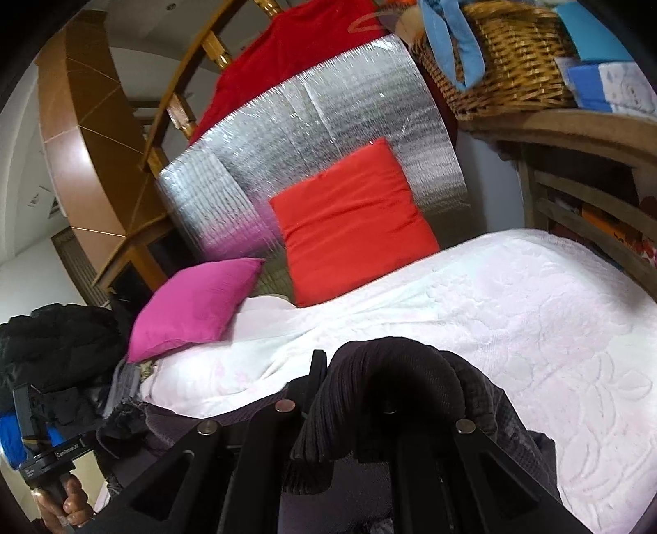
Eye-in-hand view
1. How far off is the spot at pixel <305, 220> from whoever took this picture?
28.4 in
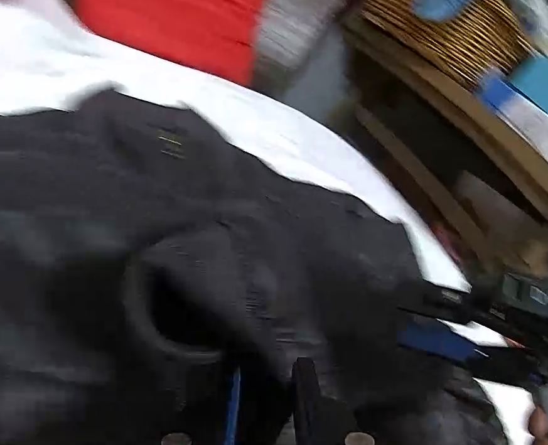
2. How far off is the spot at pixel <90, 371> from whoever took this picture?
5.6 in
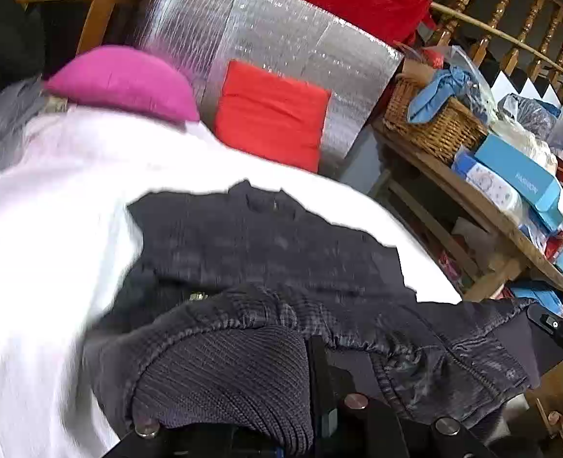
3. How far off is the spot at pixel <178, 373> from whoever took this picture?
3.2 in
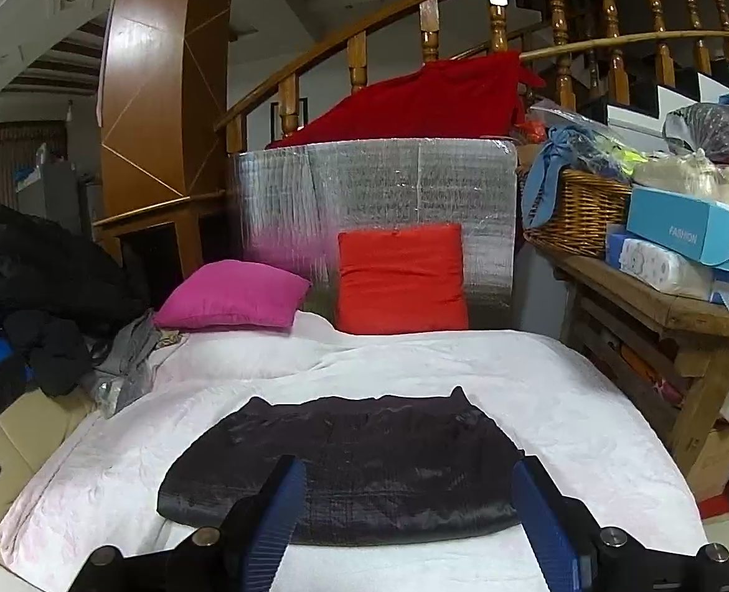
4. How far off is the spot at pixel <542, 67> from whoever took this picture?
47.4 in
